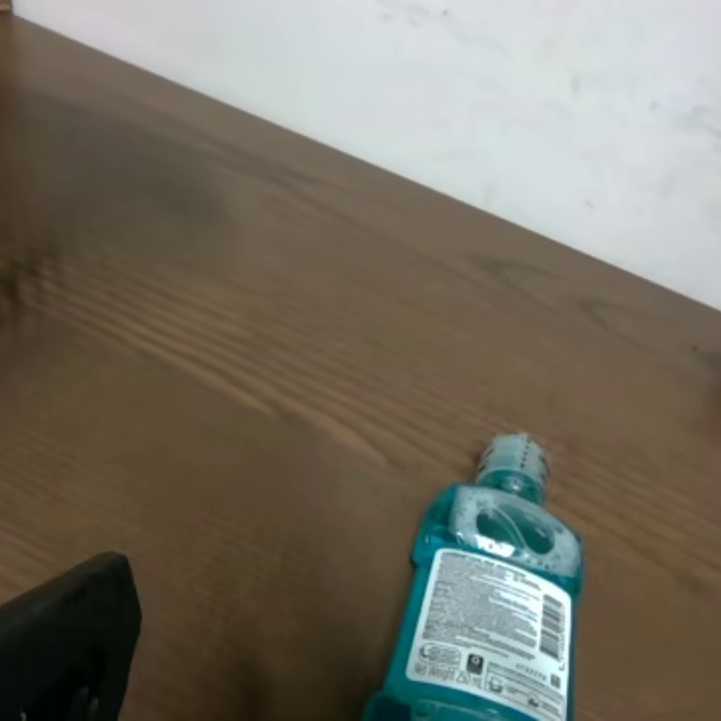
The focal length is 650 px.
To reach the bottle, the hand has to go right.
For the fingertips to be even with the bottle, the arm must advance 105 millimeters.
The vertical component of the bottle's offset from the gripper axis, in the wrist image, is 111 millimeters down.
